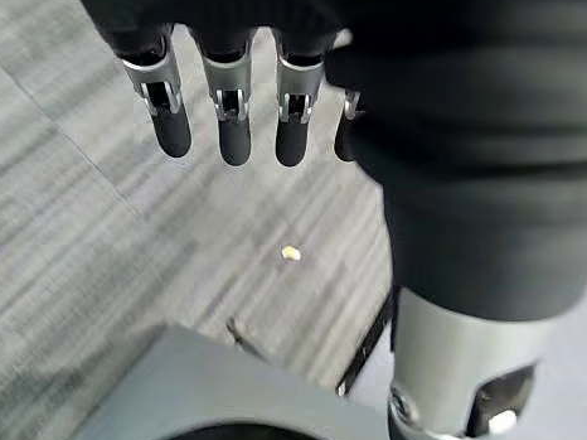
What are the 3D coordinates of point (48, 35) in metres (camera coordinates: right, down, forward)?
(-0.337, -0.252, 0.552)

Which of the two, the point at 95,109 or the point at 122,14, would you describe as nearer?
the point at 122,14

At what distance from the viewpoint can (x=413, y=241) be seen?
0.064m

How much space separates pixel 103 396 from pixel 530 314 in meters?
0.676

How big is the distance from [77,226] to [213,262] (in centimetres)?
24.2

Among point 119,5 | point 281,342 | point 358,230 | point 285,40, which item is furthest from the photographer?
point 358,230

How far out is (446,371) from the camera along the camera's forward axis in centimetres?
7.1

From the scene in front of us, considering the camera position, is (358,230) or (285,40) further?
(358,230)

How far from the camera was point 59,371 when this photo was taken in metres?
0.552

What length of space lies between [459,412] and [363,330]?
1037 millimetres

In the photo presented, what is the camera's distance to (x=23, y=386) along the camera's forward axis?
0.520 meters

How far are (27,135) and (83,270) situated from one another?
0.200 metres

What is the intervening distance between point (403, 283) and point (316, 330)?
897mm

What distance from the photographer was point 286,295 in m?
0.862

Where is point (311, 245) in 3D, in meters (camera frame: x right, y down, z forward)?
(0.043, 0.061, 0.917)

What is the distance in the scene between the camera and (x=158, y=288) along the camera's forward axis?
25.78 inches

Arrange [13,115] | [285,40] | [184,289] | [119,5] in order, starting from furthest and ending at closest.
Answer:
[184,289] > [13,115] > [285,40] > [119,5]

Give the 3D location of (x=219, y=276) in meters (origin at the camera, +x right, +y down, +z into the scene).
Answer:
(-0.141, 0.110, 0.740)

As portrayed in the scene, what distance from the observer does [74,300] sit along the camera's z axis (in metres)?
0.568

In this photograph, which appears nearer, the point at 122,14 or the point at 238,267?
the point at 122,14

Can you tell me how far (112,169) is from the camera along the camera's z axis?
0.609 m

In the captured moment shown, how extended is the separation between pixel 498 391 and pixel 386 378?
0.944 meters

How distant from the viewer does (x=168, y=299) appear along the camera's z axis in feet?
2.190
